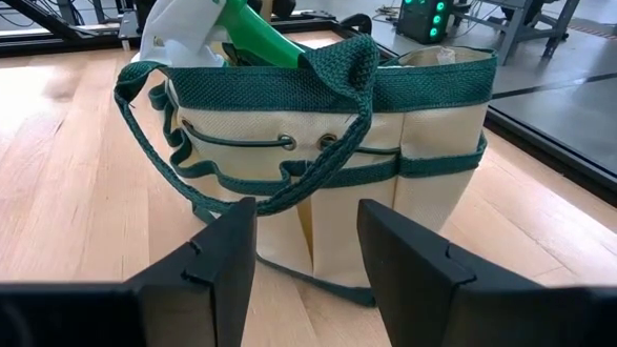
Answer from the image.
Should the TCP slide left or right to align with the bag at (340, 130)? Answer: Right
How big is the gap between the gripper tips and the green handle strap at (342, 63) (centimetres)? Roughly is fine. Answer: 6 cm
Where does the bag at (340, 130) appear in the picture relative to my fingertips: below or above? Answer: Above
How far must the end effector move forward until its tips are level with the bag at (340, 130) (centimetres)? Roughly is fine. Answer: 5 cm
